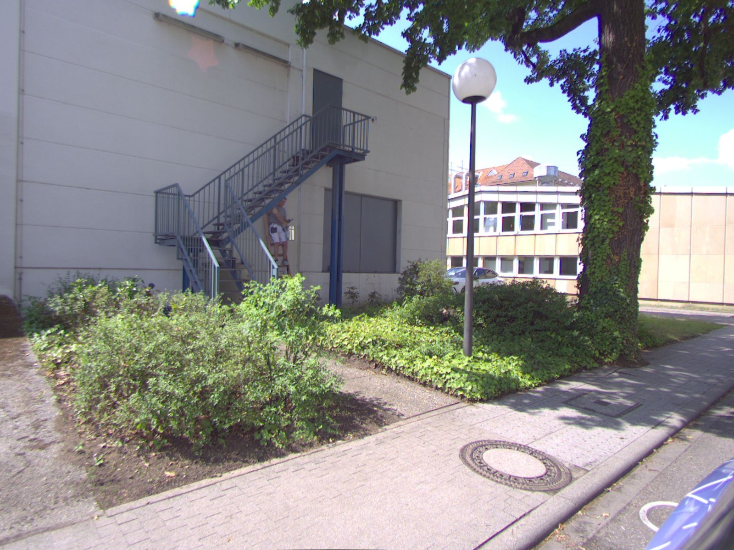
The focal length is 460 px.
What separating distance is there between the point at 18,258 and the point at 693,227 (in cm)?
2556

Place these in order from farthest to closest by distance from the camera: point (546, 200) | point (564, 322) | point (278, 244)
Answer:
1. point (546, 200)
2. point (278, 244)
3. point (564, 322)

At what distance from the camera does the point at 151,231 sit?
943cm

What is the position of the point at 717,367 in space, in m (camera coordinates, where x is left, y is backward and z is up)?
(-5.28, -7.29, -1.34)

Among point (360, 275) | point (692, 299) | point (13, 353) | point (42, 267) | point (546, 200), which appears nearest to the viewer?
point (13, 353)

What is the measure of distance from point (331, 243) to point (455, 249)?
2064cm

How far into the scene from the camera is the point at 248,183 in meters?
10.9

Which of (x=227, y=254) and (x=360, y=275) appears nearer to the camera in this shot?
(x=227, y=254)

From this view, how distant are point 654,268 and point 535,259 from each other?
594 cm

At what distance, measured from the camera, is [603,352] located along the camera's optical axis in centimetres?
713

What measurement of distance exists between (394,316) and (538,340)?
2509 mm

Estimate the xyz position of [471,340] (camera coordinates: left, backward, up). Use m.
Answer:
(-1.51, -6.76, -0.92)

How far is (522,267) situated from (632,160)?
75.1 ft

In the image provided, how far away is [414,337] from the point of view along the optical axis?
6.80m

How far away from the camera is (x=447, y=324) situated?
7.48 m

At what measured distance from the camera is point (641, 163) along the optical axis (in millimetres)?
7273

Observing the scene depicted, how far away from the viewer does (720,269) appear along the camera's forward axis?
69.9ft

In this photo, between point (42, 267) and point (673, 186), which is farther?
point (673, 186)

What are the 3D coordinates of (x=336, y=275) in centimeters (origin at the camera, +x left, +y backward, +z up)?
(79, -1181, 0)

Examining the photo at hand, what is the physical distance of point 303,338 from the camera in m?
7.14

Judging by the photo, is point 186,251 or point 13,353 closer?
point 13,353

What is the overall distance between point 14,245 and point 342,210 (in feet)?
23.3

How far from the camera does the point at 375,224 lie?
14.0 m
